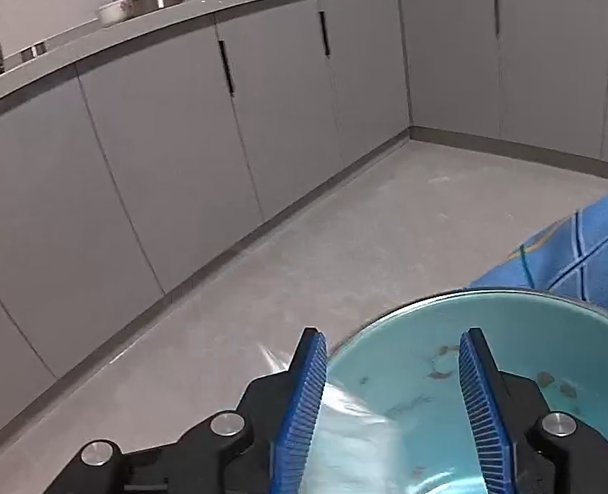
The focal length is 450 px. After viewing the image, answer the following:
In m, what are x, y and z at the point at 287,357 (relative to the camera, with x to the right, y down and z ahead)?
(-0.044, 0.260, 1.042)

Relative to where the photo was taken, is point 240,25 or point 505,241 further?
point 505,241

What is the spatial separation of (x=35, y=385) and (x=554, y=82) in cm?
180.3

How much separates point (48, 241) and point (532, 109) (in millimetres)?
1546

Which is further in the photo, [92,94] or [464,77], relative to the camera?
[464,77]

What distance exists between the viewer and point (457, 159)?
1.644 metres

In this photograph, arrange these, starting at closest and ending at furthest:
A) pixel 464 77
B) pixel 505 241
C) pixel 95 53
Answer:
pixel 95 53
pixel 505 241
pixel 464 77

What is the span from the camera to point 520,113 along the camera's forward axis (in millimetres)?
1427

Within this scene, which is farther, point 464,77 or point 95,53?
point 464,77

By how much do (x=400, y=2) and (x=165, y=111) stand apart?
1.045m

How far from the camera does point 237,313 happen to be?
120.2 cm

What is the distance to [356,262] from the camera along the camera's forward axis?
1274 millimetres

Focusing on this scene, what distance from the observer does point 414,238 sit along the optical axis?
4.290ft

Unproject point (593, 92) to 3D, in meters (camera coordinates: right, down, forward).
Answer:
(0.934, -0.516, 1.175)

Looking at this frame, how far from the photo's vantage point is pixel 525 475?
0.200ft

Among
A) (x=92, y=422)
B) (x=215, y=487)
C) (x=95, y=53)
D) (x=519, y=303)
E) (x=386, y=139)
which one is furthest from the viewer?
(x=386, y=139)

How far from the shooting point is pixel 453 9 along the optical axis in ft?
4.509

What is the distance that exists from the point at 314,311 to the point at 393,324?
89.4 centimetres

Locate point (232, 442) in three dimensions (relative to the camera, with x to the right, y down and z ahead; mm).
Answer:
(-15, 37, 79)

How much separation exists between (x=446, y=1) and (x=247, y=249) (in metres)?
1.119

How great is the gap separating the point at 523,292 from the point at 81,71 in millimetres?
952

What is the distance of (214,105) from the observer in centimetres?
112.1

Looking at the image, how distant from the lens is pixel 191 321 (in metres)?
1.211
